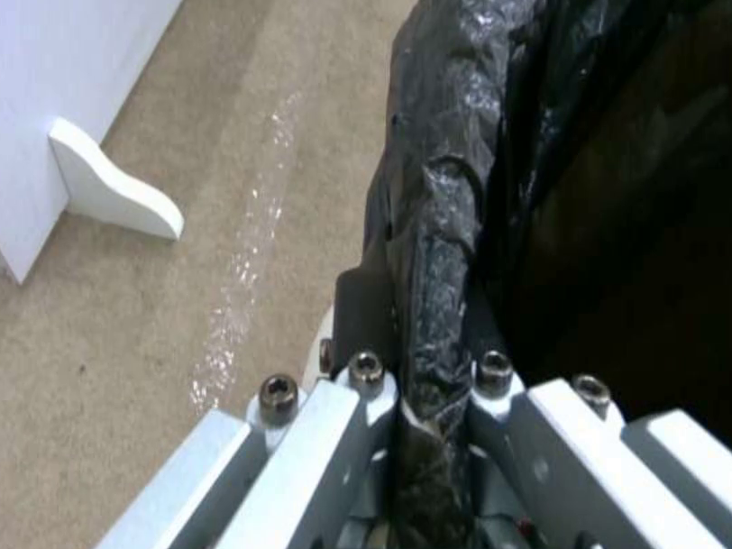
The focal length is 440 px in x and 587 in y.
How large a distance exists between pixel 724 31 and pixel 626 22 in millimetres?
30

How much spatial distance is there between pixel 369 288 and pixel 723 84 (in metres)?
0.126

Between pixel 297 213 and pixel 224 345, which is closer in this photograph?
pixel 224 345

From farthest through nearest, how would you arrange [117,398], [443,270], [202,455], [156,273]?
[156,273] → [117,398] → [443,270] → [202,455]

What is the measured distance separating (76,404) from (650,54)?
54.7cm

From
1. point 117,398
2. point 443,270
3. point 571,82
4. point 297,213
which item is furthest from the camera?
point 297,213

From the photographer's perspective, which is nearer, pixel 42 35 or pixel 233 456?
pixel 233 456

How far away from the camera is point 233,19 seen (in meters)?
0.791

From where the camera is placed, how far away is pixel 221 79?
723 millimetres

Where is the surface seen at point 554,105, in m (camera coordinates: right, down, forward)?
(0.059, -0.040, 0.138)

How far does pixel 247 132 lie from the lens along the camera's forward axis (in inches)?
27.14

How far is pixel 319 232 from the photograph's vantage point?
2.111 ft

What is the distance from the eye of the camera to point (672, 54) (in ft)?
0.467

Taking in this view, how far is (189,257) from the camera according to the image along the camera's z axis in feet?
1.893

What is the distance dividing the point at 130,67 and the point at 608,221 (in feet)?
2.219

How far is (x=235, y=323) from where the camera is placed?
21.82 inches

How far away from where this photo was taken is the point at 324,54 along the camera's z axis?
810 millimetres

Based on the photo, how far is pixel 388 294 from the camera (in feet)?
0.375

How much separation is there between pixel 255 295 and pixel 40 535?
0.285m

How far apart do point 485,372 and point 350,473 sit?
0.110 feet

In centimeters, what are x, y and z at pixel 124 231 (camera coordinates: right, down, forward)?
(-31.4, -4.3, 56.9)

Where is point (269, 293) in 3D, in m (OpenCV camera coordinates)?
(-0.128, 0.018, 0.583)

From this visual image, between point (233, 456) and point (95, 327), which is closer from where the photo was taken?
point (233, 456)
